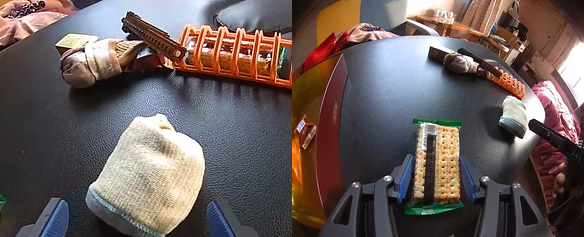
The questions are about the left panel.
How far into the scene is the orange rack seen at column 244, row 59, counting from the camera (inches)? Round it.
8 in
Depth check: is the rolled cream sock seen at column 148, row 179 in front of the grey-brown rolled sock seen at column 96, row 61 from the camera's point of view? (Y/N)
Y
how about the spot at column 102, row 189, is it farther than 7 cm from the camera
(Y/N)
Y
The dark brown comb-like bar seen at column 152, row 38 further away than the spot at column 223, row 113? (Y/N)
Y
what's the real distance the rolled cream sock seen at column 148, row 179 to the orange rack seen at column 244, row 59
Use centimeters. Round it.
15 cm
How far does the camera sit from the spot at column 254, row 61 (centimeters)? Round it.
20 cm
